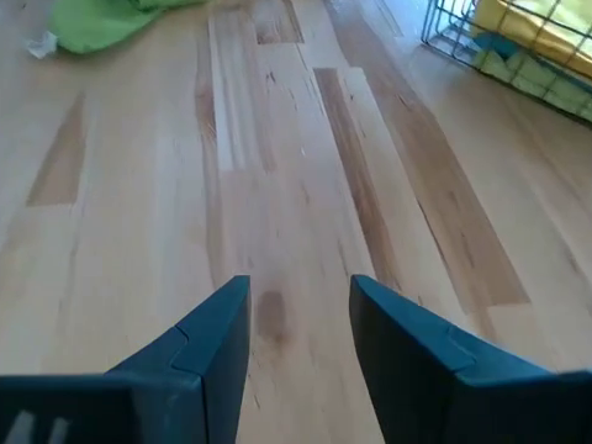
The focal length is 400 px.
Question: How far is the spot at pixel 332,123 away from the spot at pixel 481,223? (Unit: mm) Format: JSON
Answer: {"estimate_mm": 129}

Question: Tell me the distance from the viewpoint to the spot at pixel 212,212. (Unit: mm) Format: JSON
Answer: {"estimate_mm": 255}

Question: depth from camera for the spot at pixel 540,82
(Unit: mm) Format: JSON
Answer: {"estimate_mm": 346}

Question: Seen from the camera, which is farther off, the spot at pixel 332,123 or the spot at pixel 574,297? Format: JSON
Answer: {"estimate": "spot at pixel 332,123"}

Question: Which is more close to camera, the spot at pixel 120,269 or the spot at pixel 105,360? Format: JSON
Answer: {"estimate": "spot at pixel 105,360"}

